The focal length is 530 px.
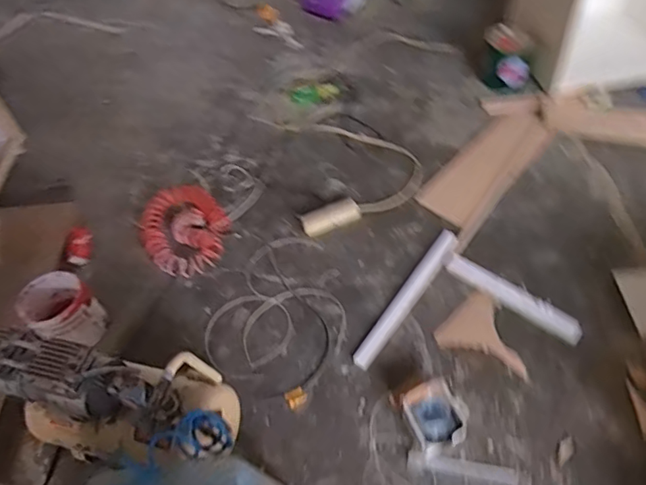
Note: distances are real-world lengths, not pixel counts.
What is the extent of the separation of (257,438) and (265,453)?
0.046 meters

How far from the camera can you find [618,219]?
1.733 metres

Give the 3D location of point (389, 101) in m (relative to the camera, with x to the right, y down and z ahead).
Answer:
(0.307, -0.647, 2.412)

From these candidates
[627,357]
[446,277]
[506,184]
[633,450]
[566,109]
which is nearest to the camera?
[633,450]

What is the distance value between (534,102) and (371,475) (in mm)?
1697

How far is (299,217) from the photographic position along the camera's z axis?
1.914 metres

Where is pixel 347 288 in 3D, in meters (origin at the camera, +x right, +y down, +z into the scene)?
(0.080, 0.150, 1.713)

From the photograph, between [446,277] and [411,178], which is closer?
[446,277]

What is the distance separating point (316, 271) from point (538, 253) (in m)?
0.740

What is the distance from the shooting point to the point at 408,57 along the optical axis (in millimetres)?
2407

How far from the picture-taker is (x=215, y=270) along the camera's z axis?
71.74 inches

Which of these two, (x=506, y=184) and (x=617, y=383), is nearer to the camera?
(x=617, y=383)

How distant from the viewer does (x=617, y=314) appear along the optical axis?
152.8cm

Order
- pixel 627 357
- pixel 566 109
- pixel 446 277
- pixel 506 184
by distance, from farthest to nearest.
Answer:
1. pixel 566 109
2. pixel 506 184
3. pixel 446 277
4. pixel 627 357

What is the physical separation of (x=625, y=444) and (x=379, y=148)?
1.333m

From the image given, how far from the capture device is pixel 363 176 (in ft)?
6.686

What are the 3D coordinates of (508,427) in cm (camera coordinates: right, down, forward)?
(49.6, 49.5, 138.1)

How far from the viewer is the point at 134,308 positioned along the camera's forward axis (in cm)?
182.1

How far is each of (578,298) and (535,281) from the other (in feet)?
0.453

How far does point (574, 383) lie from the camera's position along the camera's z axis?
1444 mm

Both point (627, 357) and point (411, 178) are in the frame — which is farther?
point (411, 178)

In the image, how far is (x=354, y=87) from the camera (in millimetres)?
2408

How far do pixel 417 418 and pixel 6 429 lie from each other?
1091 millimetres
